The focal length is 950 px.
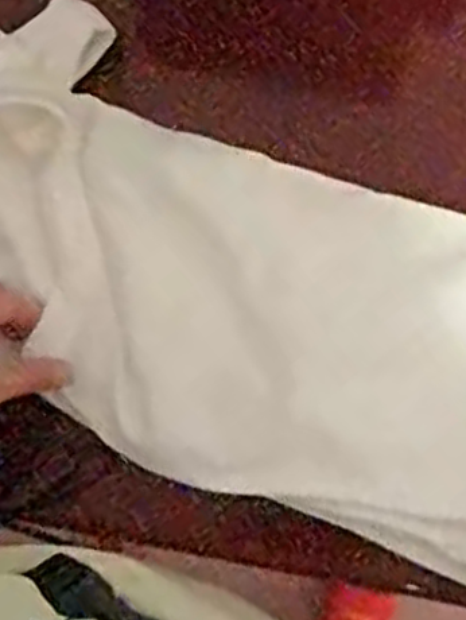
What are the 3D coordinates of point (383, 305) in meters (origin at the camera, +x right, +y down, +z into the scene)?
(0.090, -0.003, 0.570)

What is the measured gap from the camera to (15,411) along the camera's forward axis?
0.564 metres

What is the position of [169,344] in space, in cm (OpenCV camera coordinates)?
(-3.8, 2.0, 58.2)

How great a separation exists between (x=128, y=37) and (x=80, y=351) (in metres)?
0.246

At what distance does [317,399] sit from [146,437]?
0.336ft

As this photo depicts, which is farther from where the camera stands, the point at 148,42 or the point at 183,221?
the point at 148,42

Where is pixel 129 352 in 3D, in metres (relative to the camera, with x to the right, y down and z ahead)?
(-0.061, 0.025, 0.580)

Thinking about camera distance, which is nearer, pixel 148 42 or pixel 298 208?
pixel 298 208

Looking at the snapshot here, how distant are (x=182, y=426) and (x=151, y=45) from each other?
0.289m

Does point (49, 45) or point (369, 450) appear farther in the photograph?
point (49, 45)

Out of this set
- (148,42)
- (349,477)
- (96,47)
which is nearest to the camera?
(349,477)

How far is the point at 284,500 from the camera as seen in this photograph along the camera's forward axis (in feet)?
1.837

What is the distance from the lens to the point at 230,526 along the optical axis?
57.8cm

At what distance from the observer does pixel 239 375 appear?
22.60 inches

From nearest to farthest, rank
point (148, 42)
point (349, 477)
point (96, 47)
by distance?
point (349, 477) < point (96, 47) < point (148, 42)

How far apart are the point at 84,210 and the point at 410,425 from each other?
0.236m

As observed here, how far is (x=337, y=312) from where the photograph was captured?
57.4 centimetres

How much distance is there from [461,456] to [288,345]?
0.119 metres

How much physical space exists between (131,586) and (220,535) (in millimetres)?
163

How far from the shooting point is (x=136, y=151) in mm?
598

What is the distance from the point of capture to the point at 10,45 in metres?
0.611

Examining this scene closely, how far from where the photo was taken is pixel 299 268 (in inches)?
23.02

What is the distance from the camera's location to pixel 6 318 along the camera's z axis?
55.7cm
